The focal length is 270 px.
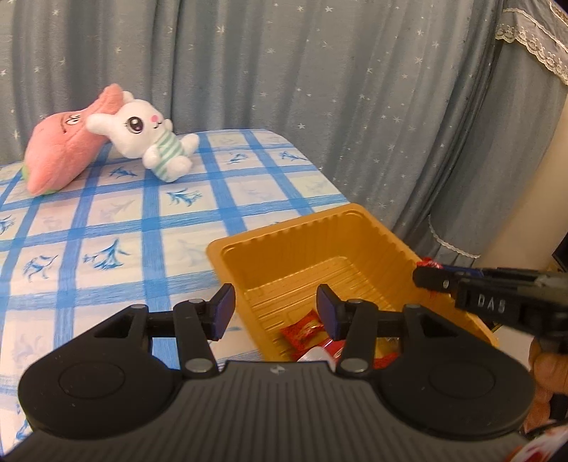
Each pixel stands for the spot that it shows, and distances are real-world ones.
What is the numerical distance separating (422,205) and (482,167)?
0.441m

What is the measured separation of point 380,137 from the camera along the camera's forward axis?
0.931 meters

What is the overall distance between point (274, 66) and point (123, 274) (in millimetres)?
622

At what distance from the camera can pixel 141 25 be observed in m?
0.379

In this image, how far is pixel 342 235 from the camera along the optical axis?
0.340 m

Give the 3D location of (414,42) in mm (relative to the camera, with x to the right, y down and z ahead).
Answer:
(486, -643, 681)

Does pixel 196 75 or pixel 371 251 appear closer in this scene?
pixel 371 251

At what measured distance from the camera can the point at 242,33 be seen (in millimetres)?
534

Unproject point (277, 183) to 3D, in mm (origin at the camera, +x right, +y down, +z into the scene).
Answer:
(1, -73, 467)

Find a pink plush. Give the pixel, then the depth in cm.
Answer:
(60,149), 30.4 cm

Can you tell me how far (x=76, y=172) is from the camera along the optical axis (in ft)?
1.172

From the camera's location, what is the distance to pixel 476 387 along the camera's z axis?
0.041m

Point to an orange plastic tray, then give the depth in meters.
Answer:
[312,227], 0.306 meters

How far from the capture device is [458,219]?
98.3 centimetres

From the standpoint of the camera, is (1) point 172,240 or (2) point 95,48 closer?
(1) point 172,240

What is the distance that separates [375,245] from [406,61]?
80.2 centimetres

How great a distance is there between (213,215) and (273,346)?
0.237 m

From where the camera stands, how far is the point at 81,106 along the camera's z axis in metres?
0.503

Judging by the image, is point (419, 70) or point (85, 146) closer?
point (85, 146)

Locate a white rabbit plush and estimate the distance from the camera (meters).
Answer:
[149,142], 0.360 meters
